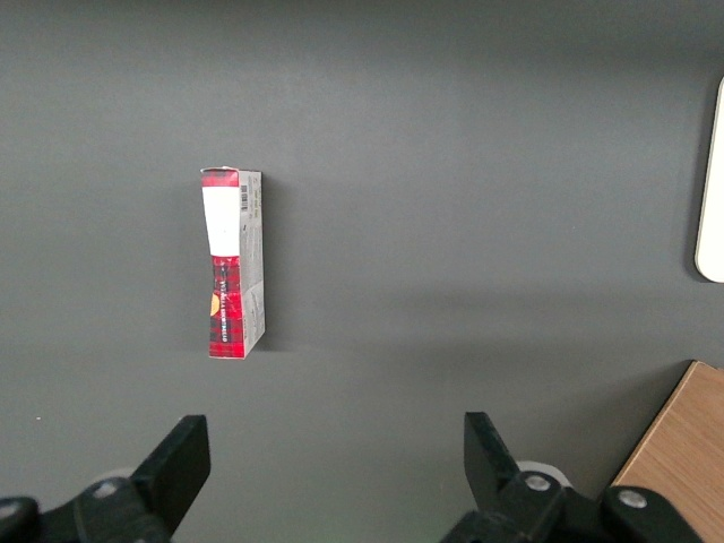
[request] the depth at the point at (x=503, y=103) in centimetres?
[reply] 51.0
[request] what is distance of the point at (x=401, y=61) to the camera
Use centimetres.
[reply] 50.0
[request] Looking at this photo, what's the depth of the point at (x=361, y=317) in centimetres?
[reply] 56.7
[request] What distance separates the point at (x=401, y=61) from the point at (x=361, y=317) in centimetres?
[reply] 30.9
